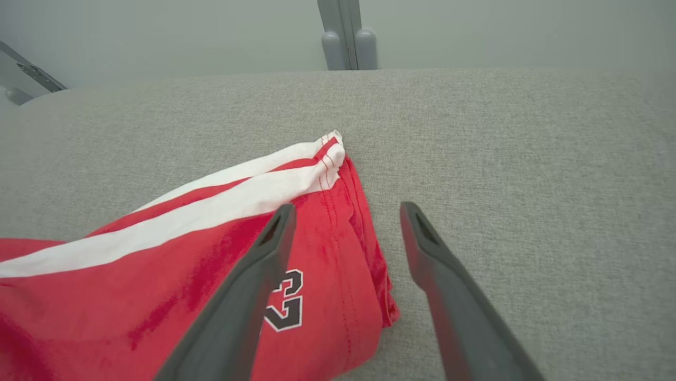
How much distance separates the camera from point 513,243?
161 millimetres

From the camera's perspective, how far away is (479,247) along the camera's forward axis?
6.40 inches

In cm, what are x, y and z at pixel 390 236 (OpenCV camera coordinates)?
(3.6, 3.2, 17.5)

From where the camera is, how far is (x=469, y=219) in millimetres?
172

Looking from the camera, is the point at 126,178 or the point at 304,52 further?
the point at 304,52

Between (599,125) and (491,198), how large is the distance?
0.114 m

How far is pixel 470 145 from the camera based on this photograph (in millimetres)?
200

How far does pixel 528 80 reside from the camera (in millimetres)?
228

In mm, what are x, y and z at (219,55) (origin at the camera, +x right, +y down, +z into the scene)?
(-278, -318, 612)

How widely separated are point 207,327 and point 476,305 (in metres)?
0.065

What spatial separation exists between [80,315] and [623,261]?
344 millimetres

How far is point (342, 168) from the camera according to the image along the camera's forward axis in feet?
0.647

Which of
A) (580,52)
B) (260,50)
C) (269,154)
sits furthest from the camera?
(260,50)

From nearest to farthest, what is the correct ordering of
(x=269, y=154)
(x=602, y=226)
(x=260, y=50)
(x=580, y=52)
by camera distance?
1. (x=602, y=226)
2. (x=269, y=154)
3. (x=580, y=52)
4. (x=260, y=50)

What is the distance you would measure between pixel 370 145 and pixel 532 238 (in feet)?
0.422

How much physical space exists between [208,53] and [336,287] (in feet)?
2.211

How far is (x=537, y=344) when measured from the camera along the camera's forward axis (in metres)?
0.136

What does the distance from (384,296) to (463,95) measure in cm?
18.7

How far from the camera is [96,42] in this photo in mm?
641

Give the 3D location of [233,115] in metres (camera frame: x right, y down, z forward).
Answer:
(-0.104, -0.075, 0.263)

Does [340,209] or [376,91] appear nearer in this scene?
[340,209]

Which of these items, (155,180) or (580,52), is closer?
(155,180)

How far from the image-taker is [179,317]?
15.5 cm
